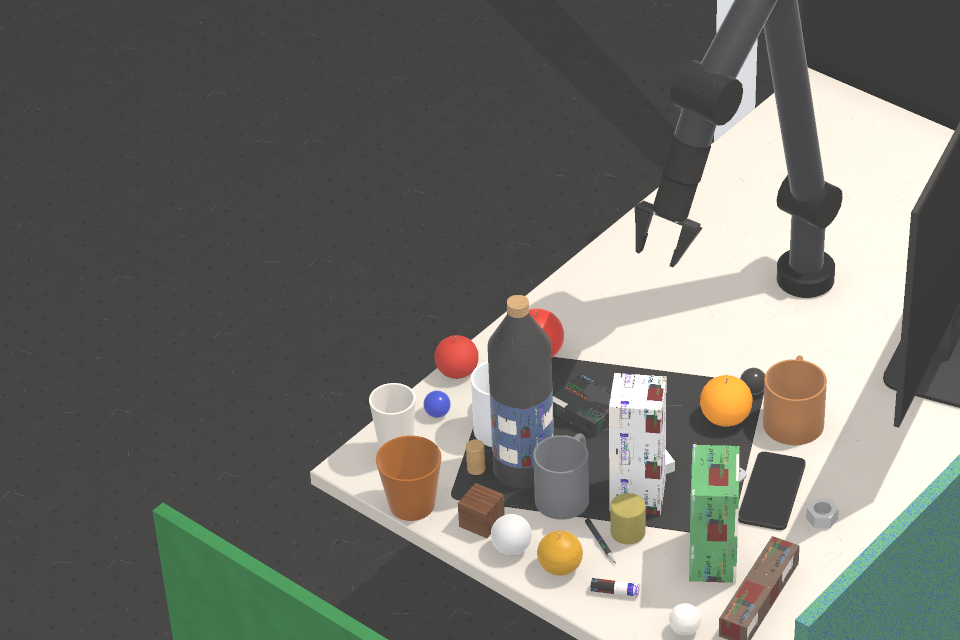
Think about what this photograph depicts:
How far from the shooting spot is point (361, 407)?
5.203m

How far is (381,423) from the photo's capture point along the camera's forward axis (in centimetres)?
398.4

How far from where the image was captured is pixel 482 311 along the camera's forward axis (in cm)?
539.5

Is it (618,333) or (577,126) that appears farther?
(577,126)

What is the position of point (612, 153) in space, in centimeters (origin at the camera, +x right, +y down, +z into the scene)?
(27.1, -34.0, 575.3)

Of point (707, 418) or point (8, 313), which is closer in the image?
point (707, 418)

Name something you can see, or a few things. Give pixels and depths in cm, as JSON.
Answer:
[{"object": "ball", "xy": [437, 404], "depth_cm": 408.3}, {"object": "cube", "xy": [480, 510], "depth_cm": 389.6}]

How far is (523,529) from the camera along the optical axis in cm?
386.3

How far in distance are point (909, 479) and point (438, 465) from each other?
66.9cm

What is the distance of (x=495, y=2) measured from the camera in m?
6.176

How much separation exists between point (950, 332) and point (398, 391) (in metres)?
0.814

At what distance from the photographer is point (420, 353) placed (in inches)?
209.07

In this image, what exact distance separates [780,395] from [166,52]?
2.384 m

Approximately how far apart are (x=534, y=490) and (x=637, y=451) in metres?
0.176

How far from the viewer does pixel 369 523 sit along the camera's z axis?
4974 mm

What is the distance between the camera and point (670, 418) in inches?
160.97

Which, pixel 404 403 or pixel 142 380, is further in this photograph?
pixel 142 380

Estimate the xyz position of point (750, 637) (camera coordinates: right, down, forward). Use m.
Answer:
(0.361, 0.424, 3.753)
